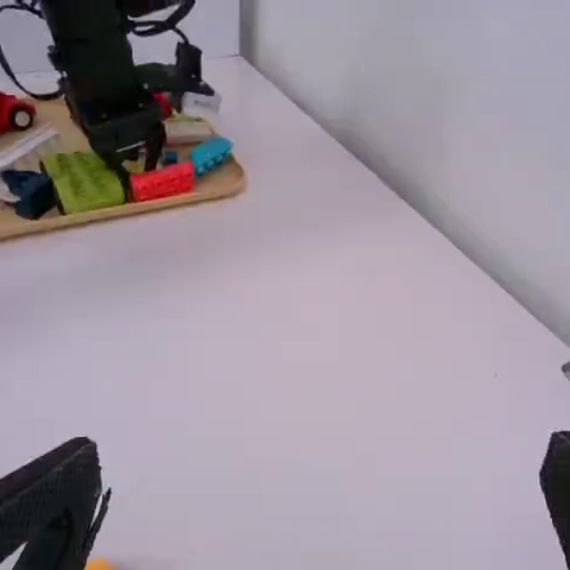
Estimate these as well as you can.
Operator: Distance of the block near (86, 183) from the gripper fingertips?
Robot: 0.443 m
